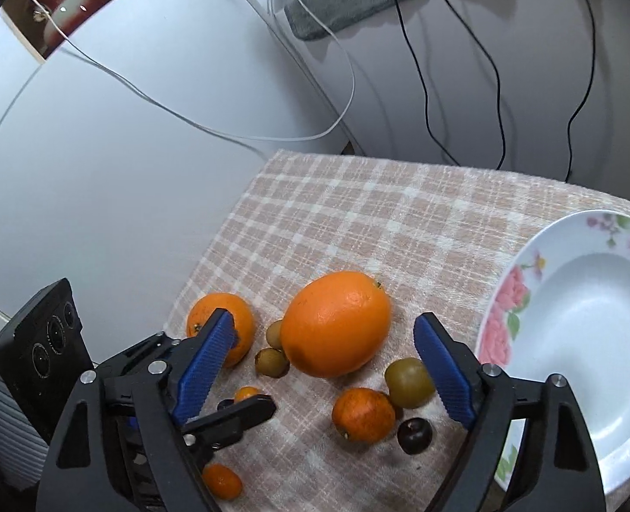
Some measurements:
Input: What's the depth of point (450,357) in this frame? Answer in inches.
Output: 3.1
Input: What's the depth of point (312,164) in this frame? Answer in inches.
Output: 13.0
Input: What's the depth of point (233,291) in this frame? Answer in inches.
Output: 11.7
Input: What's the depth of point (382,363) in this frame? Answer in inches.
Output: 6.8
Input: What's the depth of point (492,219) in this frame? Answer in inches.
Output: 6.8
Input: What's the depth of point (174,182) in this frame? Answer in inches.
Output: 12.8
